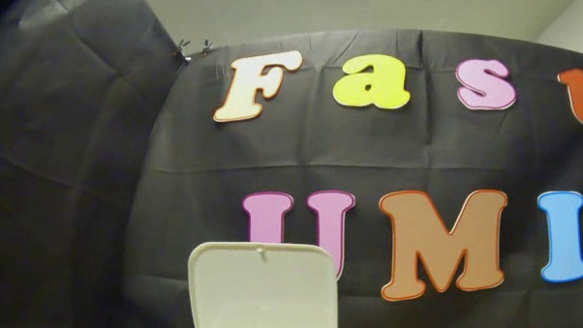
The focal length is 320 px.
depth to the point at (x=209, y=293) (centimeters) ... 34.7
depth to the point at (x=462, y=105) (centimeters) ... 75.0
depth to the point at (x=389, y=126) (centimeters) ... 79.9
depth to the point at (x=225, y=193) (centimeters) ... 87.4
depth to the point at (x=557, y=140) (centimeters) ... 60.7
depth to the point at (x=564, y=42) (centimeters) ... 113.5
